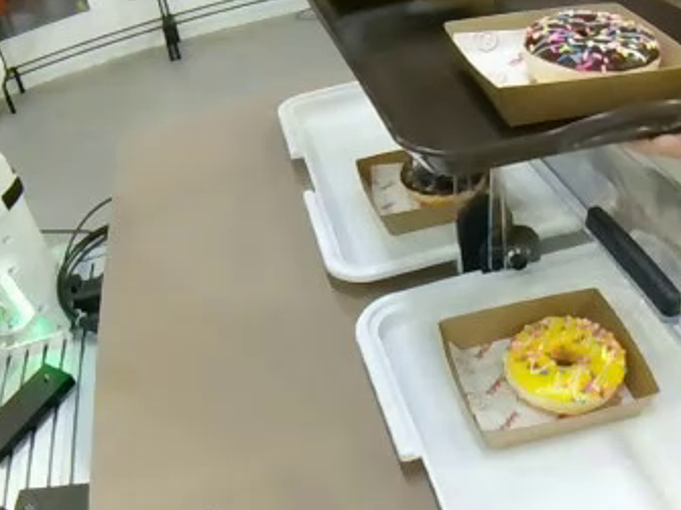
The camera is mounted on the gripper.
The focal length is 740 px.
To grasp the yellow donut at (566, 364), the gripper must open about 94 millimeters.
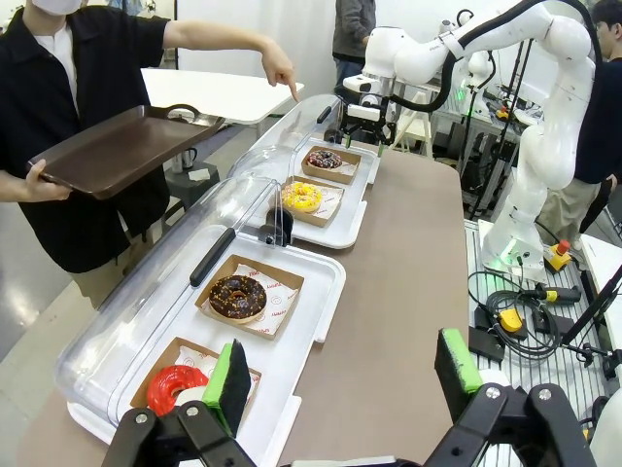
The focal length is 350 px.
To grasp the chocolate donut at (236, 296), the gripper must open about 91 millimeters.
